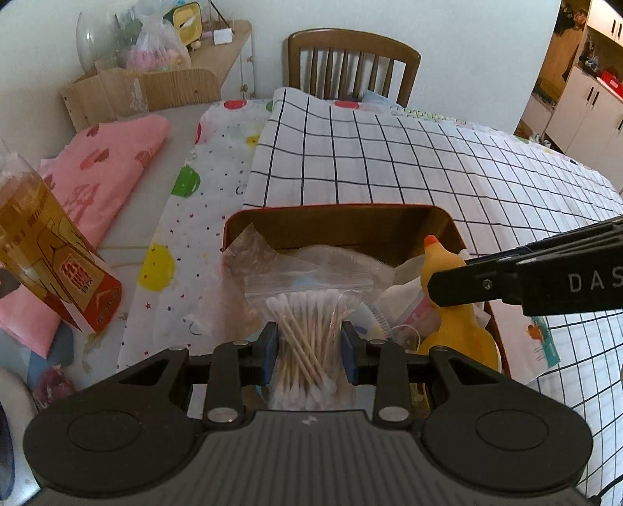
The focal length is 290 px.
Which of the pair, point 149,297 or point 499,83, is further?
point 499,83

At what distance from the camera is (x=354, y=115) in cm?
41.7

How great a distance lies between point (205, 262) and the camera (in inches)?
10.23

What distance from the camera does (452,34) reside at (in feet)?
2.536

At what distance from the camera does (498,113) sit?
1051 mm

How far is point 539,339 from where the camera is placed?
0.200m

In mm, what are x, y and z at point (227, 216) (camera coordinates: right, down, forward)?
(-84, -44, 292)

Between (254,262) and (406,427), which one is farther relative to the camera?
(254,262)

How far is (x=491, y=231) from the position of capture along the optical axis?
0.301 m

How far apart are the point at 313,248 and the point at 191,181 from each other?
0.190 meters

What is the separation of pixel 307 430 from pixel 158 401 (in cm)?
3.7

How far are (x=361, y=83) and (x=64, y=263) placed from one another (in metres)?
1.069

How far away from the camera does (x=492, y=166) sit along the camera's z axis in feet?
1.239

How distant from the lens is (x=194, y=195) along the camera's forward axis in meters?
0.307

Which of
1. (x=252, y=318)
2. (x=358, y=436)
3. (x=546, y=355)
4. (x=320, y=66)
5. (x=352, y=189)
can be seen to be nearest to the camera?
(x=358, y=436)

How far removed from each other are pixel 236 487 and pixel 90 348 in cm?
25.2

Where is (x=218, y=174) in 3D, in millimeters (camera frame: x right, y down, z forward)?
(-108, -102, 331)

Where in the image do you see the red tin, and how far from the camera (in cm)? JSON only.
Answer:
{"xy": [343, 230], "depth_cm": 24.4}
